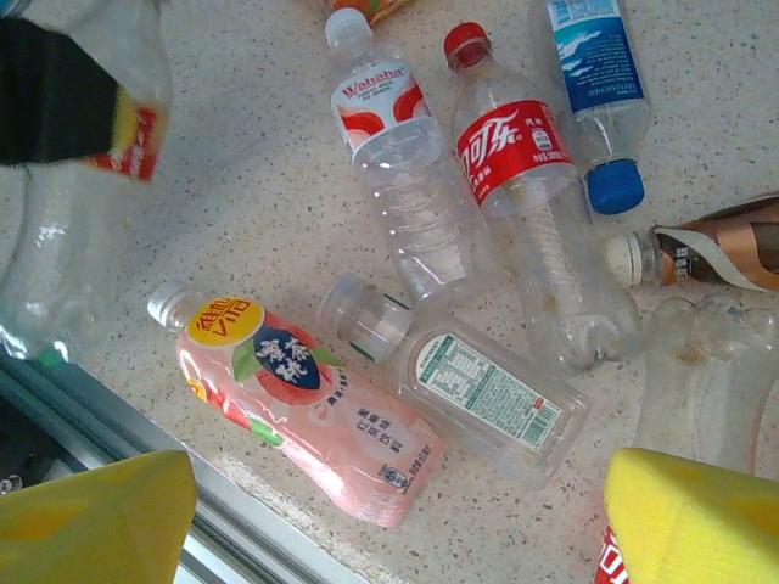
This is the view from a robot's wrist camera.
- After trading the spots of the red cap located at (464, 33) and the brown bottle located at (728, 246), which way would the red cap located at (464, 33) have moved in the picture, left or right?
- Right.
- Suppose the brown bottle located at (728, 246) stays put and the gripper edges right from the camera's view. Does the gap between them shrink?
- Yes.
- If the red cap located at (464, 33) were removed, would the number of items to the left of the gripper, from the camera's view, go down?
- No.
